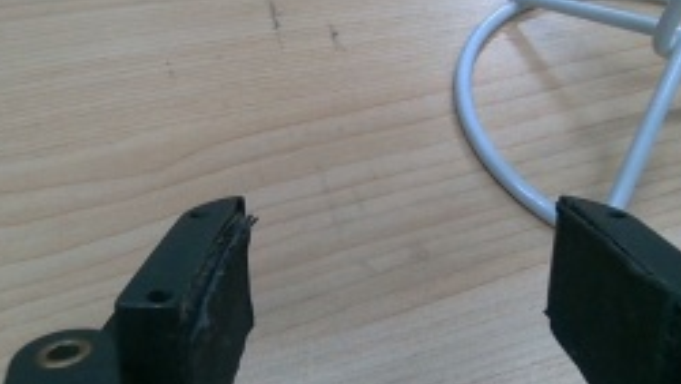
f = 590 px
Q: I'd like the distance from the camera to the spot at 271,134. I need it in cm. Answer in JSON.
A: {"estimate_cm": 20.0}
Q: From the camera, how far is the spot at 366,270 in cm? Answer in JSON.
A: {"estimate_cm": 16.9}
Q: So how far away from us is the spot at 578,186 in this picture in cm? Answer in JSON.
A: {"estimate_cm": 18.7}
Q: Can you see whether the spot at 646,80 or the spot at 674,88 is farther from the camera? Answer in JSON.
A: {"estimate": "spot at 646,80"}
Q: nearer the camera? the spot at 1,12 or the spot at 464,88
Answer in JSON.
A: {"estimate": "spot at 464,88"}
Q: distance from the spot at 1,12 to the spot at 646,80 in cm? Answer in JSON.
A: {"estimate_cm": 25.2}
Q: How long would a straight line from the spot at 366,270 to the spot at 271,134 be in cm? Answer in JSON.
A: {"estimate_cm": 6.1}
